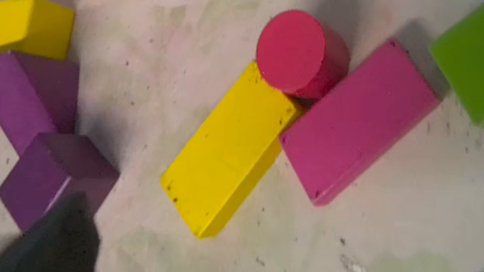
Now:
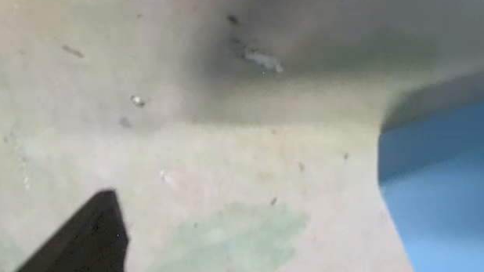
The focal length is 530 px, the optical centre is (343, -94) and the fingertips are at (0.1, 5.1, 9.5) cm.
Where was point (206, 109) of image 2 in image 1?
out of view
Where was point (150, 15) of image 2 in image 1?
[302, 238]
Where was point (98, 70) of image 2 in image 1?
out of view
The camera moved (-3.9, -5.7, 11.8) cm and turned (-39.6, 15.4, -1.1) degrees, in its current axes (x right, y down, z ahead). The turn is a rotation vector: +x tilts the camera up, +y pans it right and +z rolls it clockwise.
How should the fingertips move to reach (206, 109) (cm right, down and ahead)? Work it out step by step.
In image 1: out of view, so can't triangulate
Depth by eye ≈ 11.1 cm
Right of the camera ≈ -2.9 cm
Down from the camera ≈ 4.0 cm
Offset = (right, down, depth) - fingertips = (-2.9, 4.0, 11.1) - (0.1, 5.1, 9.5) = (-3.0, -1.1, 1.6) cm
Between the fingers? no
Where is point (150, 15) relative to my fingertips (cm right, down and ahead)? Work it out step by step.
In image 1: (302, 238)
Lens distortion: small, but non-square pixels can throw off triangulation
Depth by eye ≈ 10.7 cm
Right of the camera ≈ -3.9 cm
Down from the camera ≈ 2.0 cm
Offset = (right, down, depth) - fingertips = (-3.9, 2.0, 10.7) - (0.1, 5.1, 9.5) = (-4.0, -3.1, 1.2) cm
Between the fingers? no
